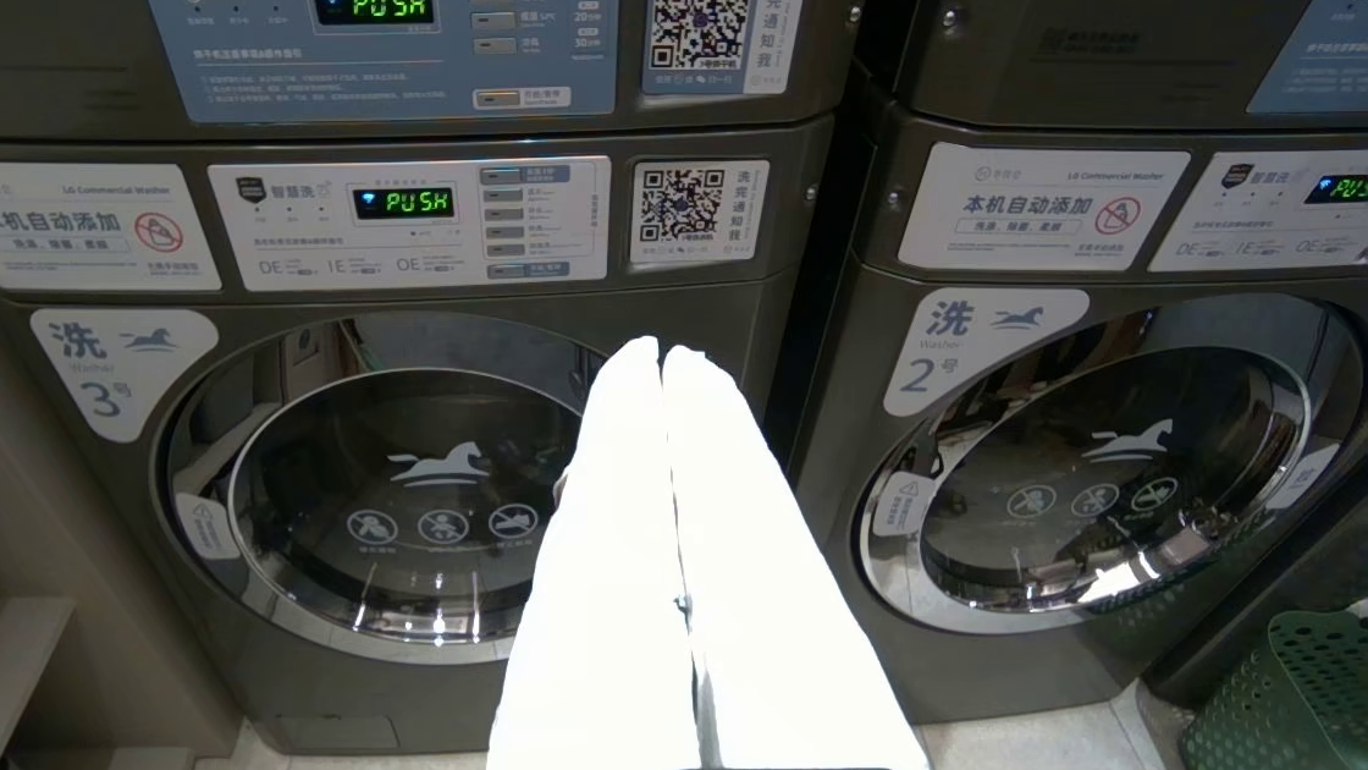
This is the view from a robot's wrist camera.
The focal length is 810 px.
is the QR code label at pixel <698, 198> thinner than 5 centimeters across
No.
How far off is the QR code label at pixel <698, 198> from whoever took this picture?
Depth: 60 centimeters.
